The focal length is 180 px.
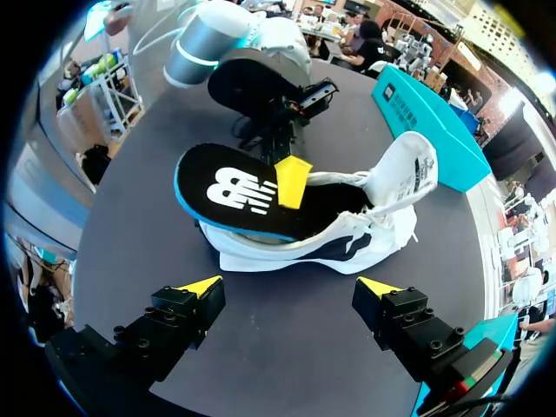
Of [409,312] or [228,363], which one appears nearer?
[409,312]

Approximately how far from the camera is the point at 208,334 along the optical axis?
0.547 ft

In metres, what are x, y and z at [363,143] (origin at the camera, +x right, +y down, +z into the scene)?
(0.158, -0.151, 0.352)

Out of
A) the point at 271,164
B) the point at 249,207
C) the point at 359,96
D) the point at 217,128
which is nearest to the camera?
the point at 249,207

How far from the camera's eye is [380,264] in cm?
24.4

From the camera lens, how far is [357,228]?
15.3cm

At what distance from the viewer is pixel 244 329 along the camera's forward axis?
179mm

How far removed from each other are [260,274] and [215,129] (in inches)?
10.57

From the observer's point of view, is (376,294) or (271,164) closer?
(376,294)

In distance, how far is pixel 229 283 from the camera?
0.200 meters

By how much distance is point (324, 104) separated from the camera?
0.153 meters

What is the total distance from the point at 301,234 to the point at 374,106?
1.756 ft

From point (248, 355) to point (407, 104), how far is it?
58.2 cm

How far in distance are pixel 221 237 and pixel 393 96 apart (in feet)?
1.793

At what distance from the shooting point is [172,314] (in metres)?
0.059

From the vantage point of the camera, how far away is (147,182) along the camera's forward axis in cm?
23.0

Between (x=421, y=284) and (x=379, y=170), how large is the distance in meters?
0.232

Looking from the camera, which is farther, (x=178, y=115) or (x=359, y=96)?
(x=359, y=96)

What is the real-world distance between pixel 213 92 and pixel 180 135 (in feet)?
0.639

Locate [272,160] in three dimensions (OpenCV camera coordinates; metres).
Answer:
(-0.015, -0.047, 0.154)

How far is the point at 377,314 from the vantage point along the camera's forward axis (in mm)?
75

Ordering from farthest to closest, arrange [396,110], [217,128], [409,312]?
[396,110] > [217,128] > [409,312]

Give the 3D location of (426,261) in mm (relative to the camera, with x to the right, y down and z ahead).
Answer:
(254, 89, 261)
